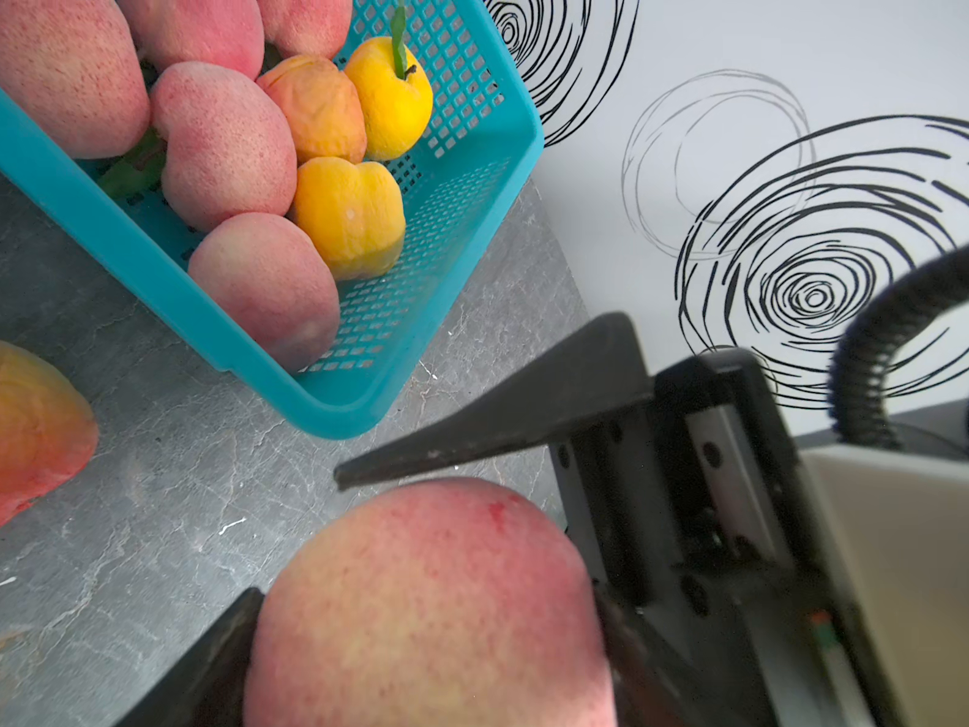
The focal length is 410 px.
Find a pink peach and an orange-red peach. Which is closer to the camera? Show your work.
Pink peach: at (230, 172), depth ≈ 20.4 cm
Orange-red peach: at (430, 623), depth ≈ 6.5 cm
Comparison: 6.5 < 20.4
Closer: orange-red peach
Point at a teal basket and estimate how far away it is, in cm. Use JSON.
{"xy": [463, 174], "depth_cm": 37.8}
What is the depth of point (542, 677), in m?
0.064
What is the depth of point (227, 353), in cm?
15.1
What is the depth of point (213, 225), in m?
0.220
